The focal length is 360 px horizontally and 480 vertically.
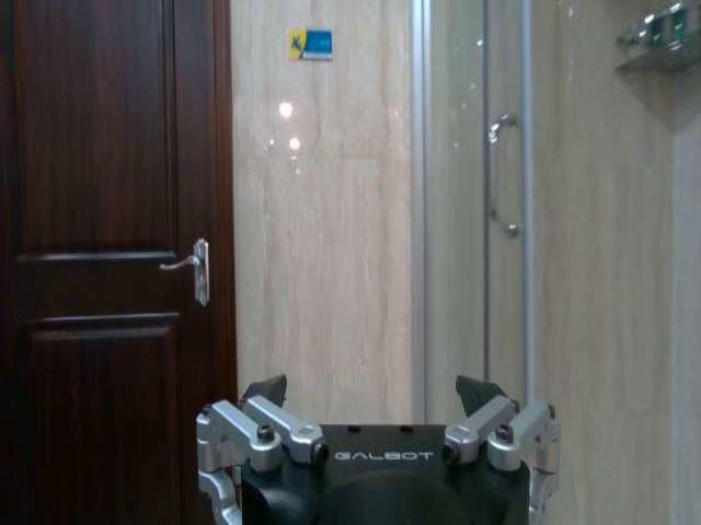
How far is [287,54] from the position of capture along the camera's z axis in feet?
3.33

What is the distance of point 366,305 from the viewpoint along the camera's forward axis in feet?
3.43

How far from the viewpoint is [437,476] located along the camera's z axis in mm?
126

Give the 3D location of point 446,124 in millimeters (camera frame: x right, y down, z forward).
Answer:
(265, -314, 1028)

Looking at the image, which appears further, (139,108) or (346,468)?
(139,108)

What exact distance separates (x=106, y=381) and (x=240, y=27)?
0.87 m

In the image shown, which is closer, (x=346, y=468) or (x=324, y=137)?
(x=346, y=468)

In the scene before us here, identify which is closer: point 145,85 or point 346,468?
point 346,468

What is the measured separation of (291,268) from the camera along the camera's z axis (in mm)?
1019

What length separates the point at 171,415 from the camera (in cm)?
107.6

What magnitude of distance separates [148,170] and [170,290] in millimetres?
277

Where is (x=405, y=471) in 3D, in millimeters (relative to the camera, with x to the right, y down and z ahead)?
(18, 54, 127)

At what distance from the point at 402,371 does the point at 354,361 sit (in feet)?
0.48

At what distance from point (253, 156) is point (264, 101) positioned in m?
0.12

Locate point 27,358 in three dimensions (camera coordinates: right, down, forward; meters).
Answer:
(-0.941, 0.193, 1.025)

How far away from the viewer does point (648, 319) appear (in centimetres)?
116.4

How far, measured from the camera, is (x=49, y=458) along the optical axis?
1039 mm

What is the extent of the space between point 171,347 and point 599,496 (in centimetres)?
142.5

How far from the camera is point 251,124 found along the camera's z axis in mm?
1002

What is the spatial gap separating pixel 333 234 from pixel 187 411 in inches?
23.56

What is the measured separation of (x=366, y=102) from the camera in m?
1.04
